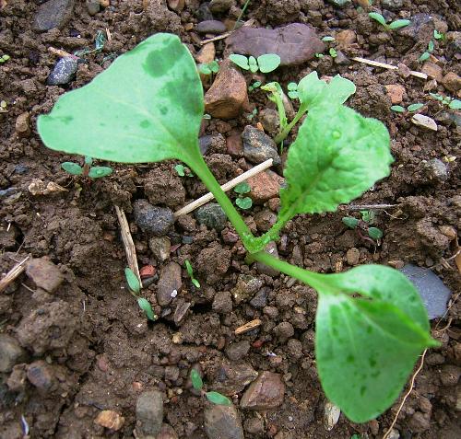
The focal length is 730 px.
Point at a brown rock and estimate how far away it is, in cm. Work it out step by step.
Position in the image: (277, 42)
Opposite edges: (226, 40), (324, 44)
Size in the image = sqrt((324 - 226)^2 + (44 - 40)^2) = 98 px
Physical size: about 1.9 cm
Depth = focal length * physical size / size in the image = 730 * 1.9 / 98 = 14.2 cm
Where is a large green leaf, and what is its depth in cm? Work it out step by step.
Position in the image: (134, 109)
Opposite edges: (43, 142), (200, 83)
Size in the image = sqrt((200 - 43)^2 + (142 - 83)^2) = 168 px
Physical size: about 2.5 cm
Depth = focal length * physical size / size in the image = 730 * 2.5 / 168 = 10.9 cm
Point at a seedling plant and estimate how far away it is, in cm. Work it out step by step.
Position in the image: (314, 185)
Opposite edges: (118, 58), (425, 348)
Size in the image = sqrt((425 - 118)^2 + (348 - 58)^2) = 422 px
Physical size: about 6.2 cm
Depth = focal length * physical size / size in the image = 730 * 6.2 / 422 = 10.7 cm
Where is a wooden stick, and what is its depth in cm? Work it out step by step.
Position in the image: (224, 188)
Opposite edges: (174, 215), (272, 160)
Size in the image = sqrt((272 - 174)^2 + (215 - 160)^2) = 112 px
Physical size: about 2.0 cm
Depth = focal length * physical size / size in the image = 730 * 2.0 / 112 = 13.0 cm
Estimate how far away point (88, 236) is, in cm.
11.8
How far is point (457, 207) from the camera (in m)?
0.125
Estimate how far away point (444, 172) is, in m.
0.129
